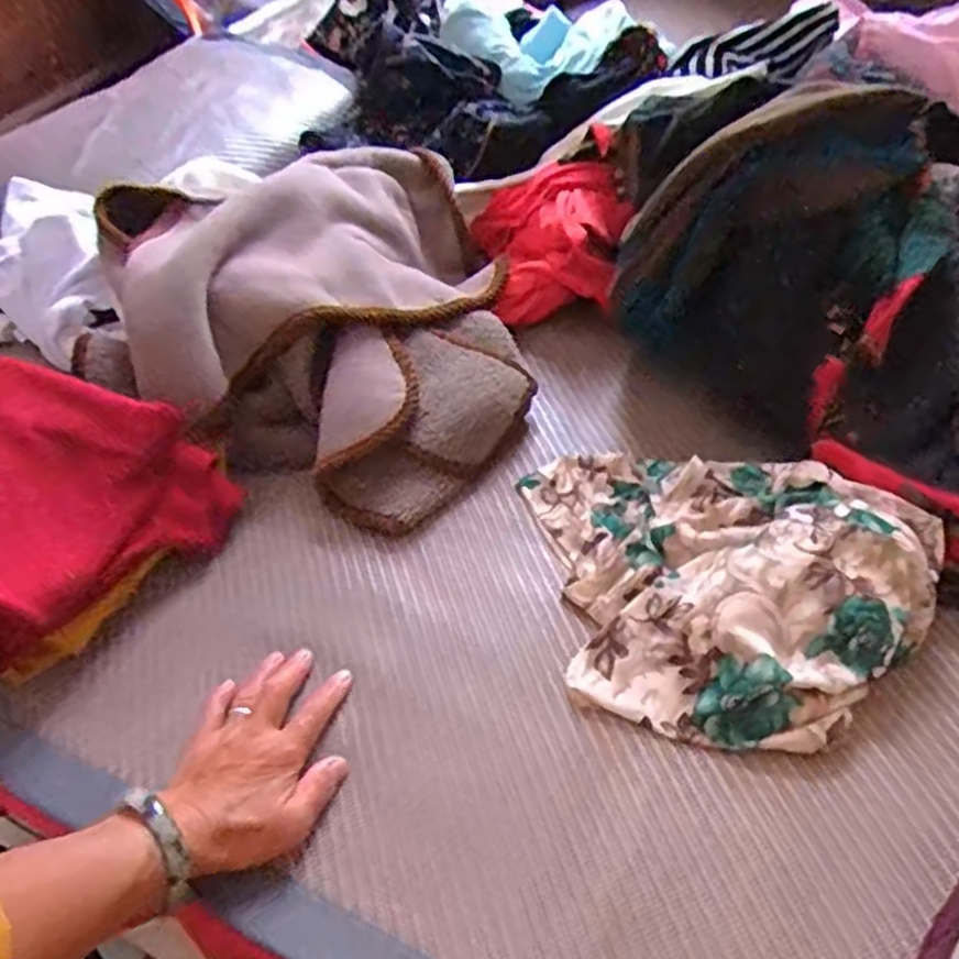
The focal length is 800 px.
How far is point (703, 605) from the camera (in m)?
0.589
